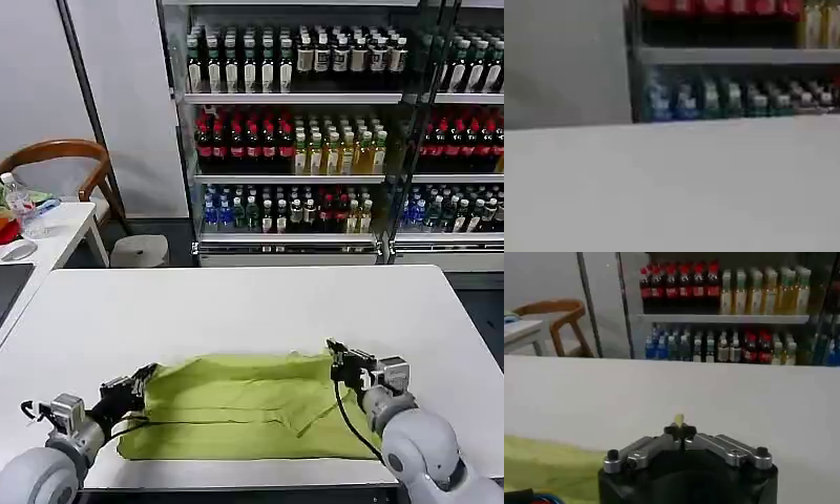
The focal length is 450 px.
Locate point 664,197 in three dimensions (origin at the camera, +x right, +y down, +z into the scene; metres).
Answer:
(-0.006, 0.064, 0.407)

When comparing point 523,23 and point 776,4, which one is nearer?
point 776,4

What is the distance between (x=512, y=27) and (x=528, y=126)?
382 millimetres

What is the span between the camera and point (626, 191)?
41.9 centimetres

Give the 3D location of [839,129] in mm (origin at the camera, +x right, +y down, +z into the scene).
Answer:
(209, 3, 537)

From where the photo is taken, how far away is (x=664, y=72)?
1.52 meters

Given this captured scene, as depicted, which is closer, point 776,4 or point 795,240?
point 795,240

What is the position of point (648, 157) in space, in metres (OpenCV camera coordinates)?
(-0.023, 0.034, 0.484)

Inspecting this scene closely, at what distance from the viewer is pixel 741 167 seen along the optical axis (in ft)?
1.48

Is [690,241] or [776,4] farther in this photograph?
[776,4]

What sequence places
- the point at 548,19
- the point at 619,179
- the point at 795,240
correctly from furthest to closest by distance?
the point at 548,19 > the point at 619,179 > the point at 795,240

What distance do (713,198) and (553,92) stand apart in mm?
1580

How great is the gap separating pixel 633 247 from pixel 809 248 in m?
0.13

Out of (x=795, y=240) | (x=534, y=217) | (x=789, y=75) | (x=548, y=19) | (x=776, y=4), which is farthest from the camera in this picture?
(x=548, y=19)

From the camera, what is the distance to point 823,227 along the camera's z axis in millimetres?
345

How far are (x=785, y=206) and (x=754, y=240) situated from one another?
5.9 centimetres

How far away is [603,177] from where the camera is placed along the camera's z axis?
44.6cm

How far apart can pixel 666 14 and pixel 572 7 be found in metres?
0.62

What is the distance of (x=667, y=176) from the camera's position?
1.452 ft

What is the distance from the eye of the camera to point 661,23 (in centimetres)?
128.7

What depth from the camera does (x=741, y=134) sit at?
531 mm

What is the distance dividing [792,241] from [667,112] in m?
1.02

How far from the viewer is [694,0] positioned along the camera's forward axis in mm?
1243
